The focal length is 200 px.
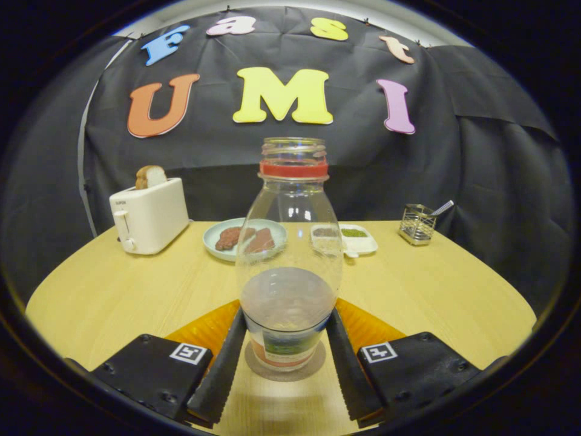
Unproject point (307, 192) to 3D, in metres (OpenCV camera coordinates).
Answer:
(0.008, -0.013, 0.090)

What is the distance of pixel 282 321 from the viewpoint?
93 mm

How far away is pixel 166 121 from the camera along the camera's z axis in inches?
21.61

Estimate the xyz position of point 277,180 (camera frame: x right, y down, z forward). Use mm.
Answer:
(-6, -19, 87)

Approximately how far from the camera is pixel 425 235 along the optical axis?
49.0 centimetres

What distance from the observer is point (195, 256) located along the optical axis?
37.9cm

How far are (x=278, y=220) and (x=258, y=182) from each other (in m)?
0.608

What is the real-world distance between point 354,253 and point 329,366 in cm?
28.7

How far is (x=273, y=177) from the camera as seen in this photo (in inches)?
3.42

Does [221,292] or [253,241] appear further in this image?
[221,292]

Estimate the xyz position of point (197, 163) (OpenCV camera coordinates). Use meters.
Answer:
(-0.321, -0.223, 0.615)

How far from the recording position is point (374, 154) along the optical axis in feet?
2.383

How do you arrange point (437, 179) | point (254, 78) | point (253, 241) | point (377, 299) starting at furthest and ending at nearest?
point (437, 179) > point (254, 78) > point (377, 299) > point (253, 241)

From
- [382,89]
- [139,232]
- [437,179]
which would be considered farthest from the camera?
[437,179]

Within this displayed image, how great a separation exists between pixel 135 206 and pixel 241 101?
55.3 centimetres

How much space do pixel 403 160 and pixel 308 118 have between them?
46.5 cm

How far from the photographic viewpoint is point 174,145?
581 millimetres

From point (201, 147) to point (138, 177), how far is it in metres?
0.291

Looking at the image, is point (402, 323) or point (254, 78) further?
point (254, 78)

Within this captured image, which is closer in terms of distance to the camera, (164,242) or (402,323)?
(402,323)

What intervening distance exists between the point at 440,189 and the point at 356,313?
3.541ft

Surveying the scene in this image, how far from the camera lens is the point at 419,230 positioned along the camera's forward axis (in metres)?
0.495

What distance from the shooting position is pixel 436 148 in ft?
2.473
